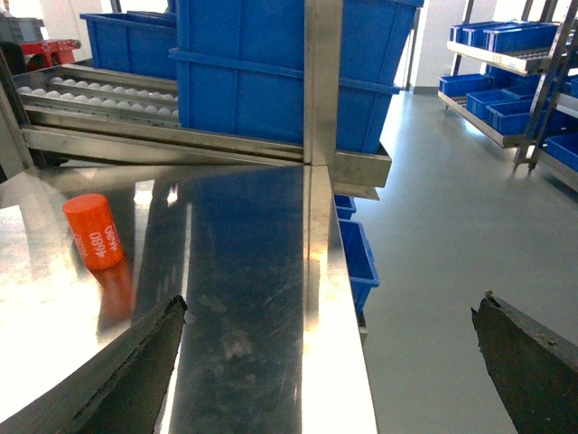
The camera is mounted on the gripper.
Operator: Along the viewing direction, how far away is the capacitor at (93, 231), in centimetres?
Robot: 42.1 centimetres
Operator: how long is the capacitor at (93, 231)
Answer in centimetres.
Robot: 9.3 centimetres
